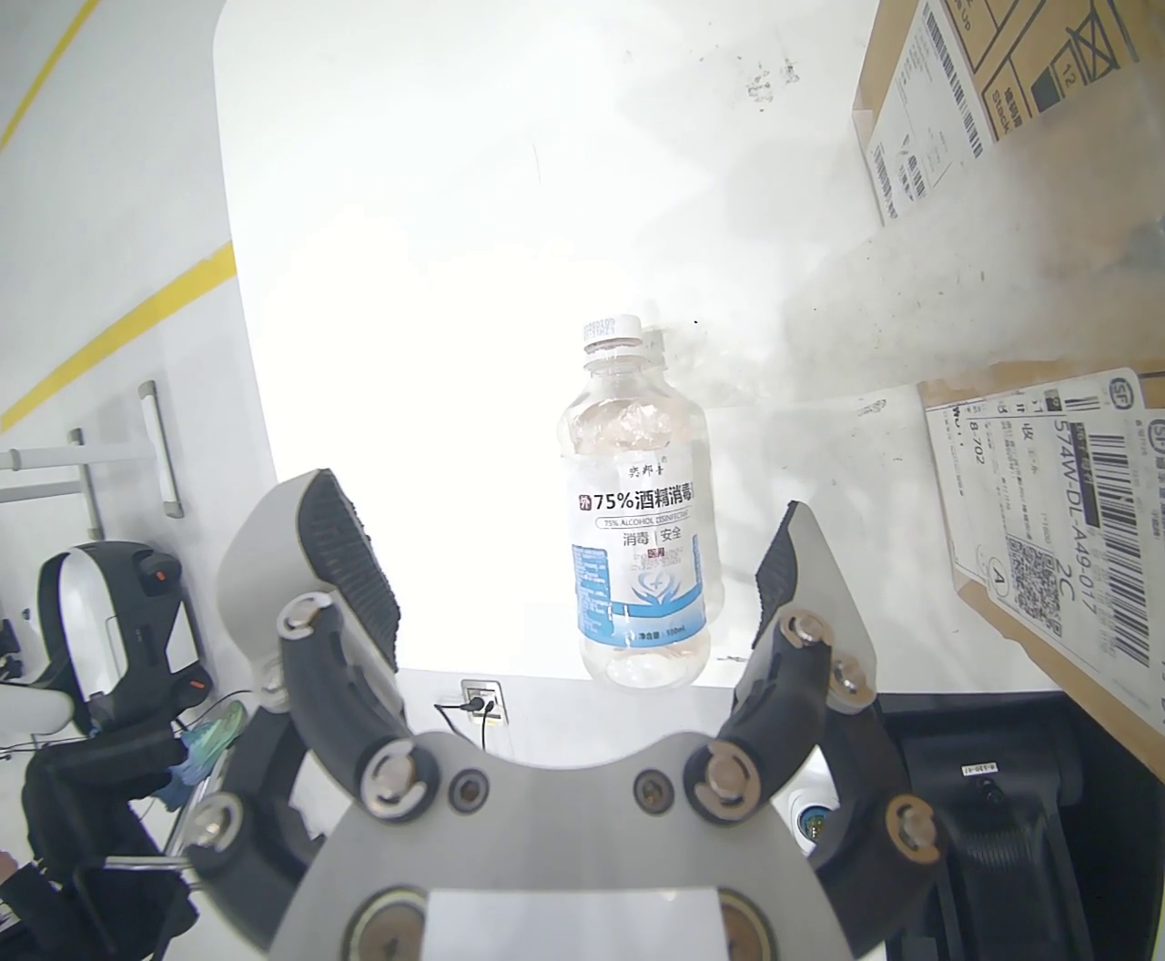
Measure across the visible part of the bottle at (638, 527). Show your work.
True span ~ 17.3 cm
Opposite edges: (624, 315), (650, 688)
Span in the image = sqrt((650 - 624)**2 + (688 - 315)**2) = 374 px
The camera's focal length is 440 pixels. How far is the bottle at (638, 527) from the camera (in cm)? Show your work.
Distance = focal length * true span / span in the image = 440 * 17.3 / 374 = 20.4 cm
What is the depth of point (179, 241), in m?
1.243
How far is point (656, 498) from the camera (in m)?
0.192
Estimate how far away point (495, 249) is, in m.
0.263
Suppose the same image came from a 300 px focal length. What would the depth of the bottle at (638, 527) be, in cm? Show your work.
Distance = focal length * true span / span in the image = 300 * 17.3 / 374 = 13.9 cm
